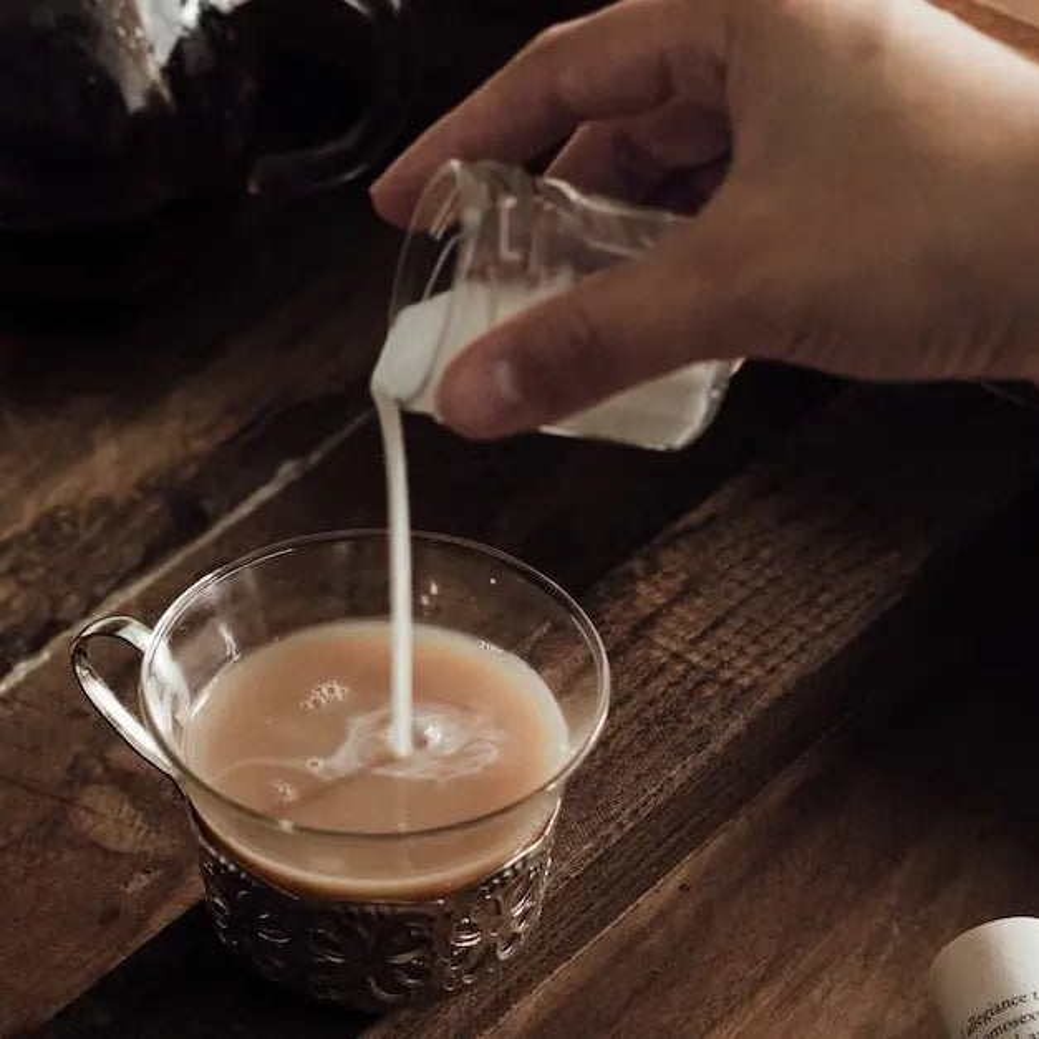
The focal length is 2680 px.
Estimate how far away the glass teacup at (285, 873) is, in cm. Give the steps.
Edge pixels: (75, 675), (612, 678)
True size ≈ 10.5 cm
Size in the image = √((612 − 75)² + (678 − 675)²) = 537 px
Distance from the camera = focal length × true size ÷ size in the image = 2680 × 10.5 ÷ 537 = 52.4 cm
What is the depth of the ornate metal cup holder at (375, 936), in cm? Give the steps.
Edge pixels: (204, 895), (543, 902)
True size ≈ 6.5 cm
Size in the image = √((543 − 204)² + (902 − 895)²) = 339 px
Distance from the camera = focal length × true size ÷ size in the image = 2680 × 6.5 ÷ 339 = 51.4 cm
